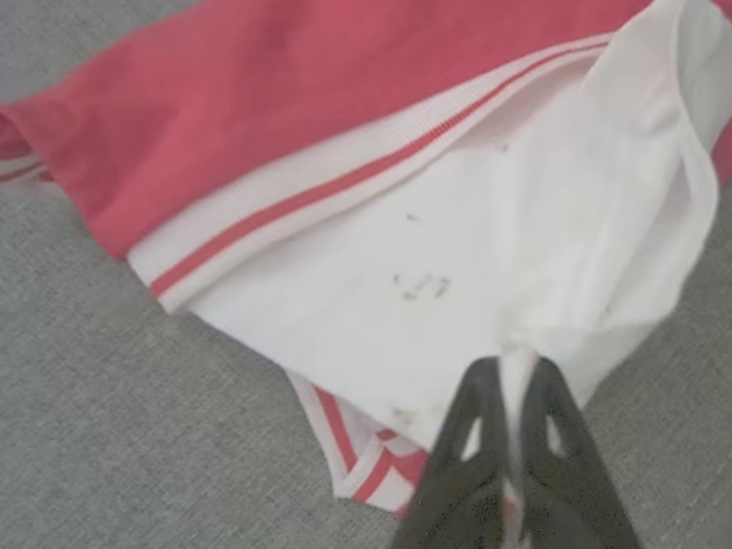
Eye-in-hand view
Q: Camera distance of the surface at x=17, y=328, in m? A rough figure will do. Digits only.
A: 0.19
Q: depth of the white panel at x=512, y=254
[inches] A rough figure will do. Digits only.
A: 6
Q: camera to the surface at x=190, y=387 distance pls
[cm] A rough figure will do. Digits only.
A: 18
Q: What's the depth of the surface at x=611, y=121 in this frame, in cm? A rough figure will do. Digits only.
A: 14
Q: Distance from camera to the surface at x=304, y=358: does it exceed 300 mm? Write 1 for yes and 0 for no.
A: 0
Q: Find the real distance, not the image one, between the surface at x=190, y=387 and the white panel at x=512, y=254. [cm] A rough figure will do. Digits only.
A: 9
